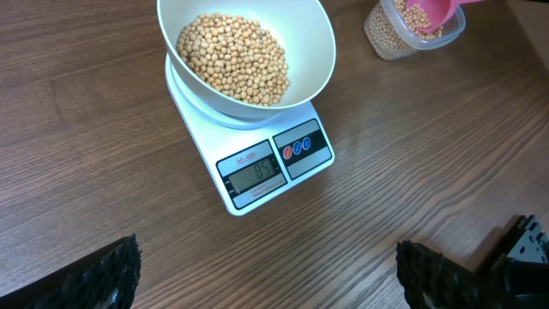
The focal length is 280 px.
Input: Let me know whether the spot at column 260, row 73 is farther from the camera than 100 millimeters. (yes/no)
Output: yes
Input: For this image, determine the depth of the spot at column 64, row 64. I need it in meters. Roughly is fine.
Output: 0.27 meters
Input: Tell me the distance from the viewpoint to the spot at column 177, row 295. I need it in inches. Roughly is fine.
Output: 10 inches
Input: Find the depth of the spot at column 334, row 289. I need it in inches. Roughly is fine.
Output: 13 inches
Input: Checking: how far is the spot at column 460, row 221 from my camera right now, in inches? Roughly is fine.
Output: 17 inches
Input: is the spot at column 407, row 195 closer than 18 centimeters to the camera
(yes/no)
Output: no
